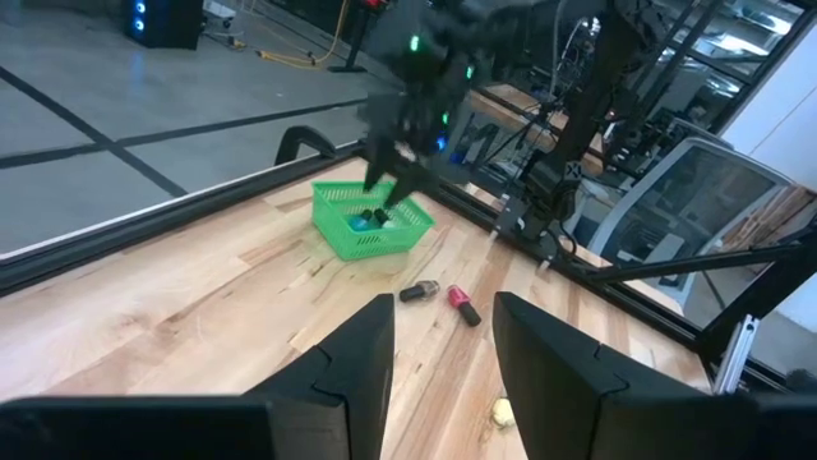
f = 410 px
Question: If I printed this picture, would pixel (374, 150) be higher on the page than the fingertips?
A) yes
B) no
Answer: A

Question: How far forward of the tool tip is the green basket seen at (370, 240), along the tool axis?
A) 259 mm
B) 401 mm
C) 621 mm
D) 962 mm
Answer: B

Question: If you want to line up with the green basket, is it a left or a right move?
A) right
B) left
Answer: B

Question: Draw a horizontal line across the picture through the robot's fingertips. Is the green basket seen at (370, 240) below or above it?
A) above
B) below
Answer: A

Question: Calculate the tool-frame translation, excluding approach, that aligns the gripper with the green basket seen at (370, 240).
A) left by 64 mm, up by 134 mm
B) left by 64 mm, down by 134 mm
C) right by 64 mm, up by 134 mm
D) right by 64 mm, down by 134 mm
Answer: B

